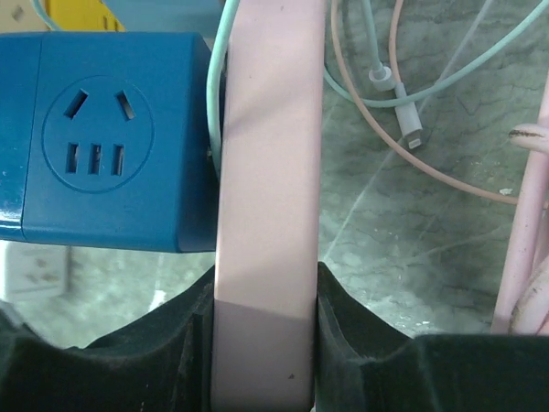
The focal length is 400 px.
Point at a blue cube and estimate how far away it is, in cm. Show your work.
Position in the image: (98, 178)
Edges: (93, 246), (106, 32)
Span in pixels = sqrt((106 - 93)**2 + (246 - 32)**2) = 214 px
Physical span ~ 5.7 cm
Distance from the camera = focal length * physical span / span in pixels = 400 * 5.7 / 214 = 10.7 cm
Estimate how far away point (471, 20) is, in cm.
15.9
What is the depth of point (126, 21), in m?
0.147
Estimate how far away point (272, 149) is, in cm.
10.7
